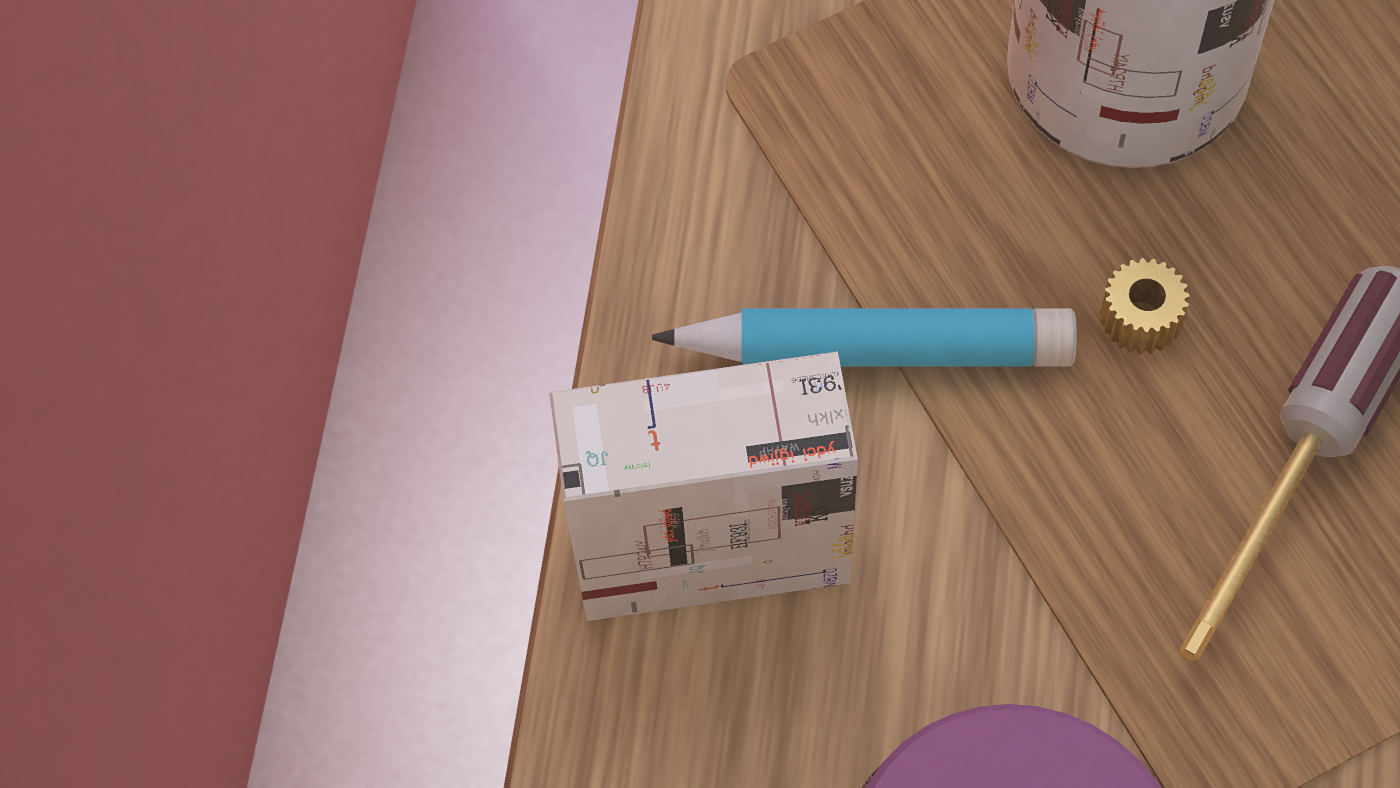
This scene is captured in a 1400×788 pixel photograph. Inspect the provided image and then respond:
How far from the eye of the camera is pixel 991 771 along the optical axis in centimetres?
59.5

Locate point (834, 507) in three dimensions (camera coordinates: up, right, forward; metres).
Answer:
(-0.030, 0.035, 0.676)

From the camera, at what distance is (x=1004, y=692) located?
2.338 feet

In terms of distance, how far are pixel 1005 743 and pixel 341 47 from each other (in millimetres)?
878

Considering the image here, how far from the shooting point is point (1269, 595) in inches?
28.36

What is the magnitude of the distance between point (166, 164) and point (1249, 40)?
531 mm

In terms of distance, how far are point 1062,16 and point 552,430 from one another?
75.0cm

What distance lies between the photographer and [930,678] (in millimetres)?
715

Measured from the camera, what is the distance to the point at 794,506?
26.46 inches

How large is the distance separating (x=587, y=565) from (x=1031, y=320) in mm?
151

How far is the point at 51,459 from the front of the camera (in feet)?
3.261

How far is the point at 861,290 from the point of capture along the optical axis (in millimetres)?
766

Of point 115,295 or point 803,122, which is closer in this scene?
point 803,122

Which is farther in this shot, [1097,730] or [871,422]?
[871,422]

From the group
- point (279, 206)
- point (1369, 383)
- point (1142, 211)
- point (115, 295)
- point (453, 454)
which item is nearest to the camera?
point (1369, 383)

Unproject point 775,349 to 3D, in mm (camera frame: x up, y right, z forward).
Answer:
(13, 22, 743)

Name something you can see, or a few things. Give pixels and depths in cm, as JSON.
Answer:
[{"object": "screwdriver", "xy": [1322, 415], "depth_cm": 71.8}, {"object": "marker", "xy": [888, 336], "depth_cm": 74.1}]

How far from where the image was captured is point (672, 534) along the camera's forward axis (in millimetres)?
677
